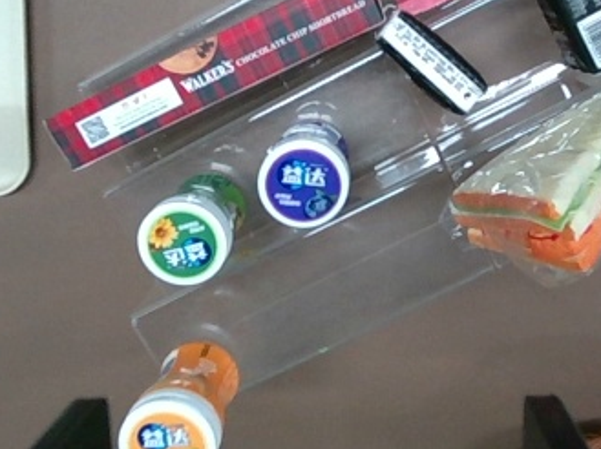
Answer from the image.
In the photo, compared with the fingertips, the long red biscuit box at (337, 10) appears higher.
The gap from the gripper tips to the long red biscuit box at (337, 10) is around 33.9 cm.
